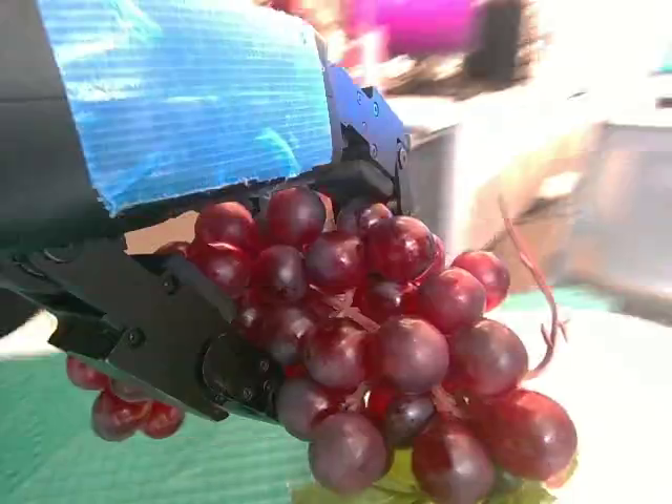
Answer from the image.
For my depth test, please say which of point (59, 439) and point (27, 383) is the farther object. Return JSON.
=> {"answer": "point (27, 383)"}
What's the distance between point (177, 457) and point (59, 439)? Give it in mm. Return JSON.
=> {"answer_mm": 90}
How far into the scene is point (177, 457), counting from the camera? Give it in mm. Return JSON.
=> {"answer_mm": 257}
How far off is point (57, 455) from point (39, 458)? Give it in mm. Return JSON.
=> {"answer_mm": 10}
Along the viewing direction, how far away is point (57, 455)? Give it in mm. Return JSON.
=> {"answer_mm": 265}
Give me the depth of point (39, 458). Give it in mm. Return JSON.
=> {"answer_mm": 263}
